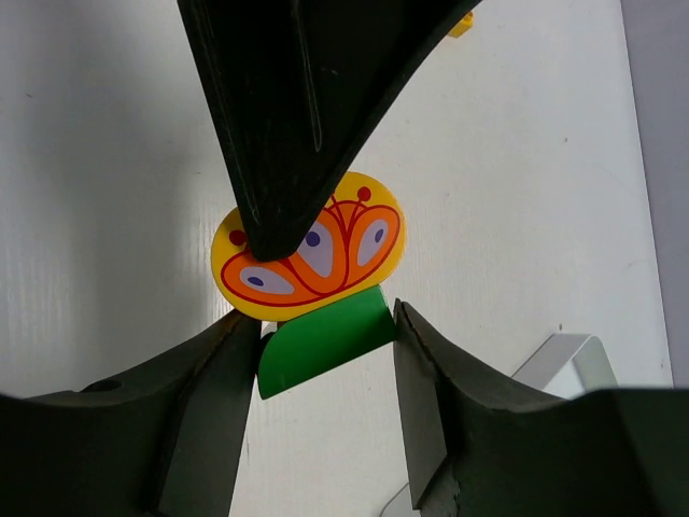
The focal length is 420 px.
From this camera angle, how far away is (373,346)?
134 millimetres

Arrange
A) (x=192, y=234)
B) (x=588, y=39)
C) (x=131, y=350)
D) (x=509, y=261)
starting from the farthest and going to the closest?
(x=588, y=39) → (x=509, y=261) → (x=192, y=234) → (x=131, y=350)

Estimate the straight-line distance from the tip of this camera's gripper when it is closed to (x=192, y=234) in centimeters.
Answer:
14.0

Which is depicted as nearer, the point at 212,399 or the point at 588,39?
the point at 212,399

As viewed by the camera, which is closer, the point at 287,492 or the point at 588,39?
the point at 287,492

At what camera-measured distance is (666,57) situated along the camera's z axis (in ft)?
1.699

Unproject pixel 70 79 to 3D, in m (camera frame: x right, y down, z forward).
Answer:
(-0.152, -0.103, 0.231)

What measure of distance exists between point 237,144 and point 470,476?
90 millimetres

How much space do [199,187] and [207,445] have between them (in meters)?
0.195

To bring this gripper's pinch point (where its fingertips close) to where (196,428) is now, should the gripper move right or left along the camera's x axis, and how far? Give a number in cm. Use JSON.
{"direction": "left", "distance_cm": 2.5}

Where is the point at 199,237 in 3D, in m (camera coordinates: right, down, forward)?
(-0.088, -0.017, 0.256)

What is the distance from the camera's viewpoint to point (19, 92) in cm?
21.9

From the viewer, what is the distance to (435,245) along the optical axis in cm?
35.0

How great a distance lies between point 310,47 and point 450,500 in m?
0.101

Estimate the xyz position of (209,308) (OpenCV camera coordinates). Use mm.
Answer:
(-82, 26, 254)

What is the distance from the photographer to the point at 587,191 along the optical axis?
18.59 inches

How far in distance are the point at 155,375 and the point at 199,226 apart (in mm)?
187

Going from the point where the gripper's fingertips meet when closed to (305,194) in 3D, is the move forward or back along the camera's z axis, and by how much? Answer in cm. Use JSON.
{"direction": "back", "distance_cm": 3.1}

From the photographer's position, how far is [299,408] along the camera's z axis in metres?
0.275

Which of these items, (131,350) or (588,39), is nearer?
(131,350)

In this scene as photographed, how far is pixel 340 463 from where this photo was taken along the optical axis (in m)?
0.284

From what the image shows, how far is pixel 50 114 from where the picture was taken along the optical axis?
0.735ft

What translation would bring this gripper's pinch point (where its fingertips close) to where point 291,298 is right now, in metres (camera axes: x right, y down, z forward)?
(-0.010, -0.006, -0.022)

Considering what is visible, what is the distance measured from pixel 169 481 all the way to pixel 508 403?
60 millimetres

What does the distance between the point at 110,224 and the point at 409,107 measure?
9.72 inches

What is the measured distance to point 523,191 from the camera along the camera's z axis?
16.38 inches

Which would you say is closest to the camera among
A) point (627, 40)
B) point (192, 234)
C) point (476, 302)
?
point (192, 234)
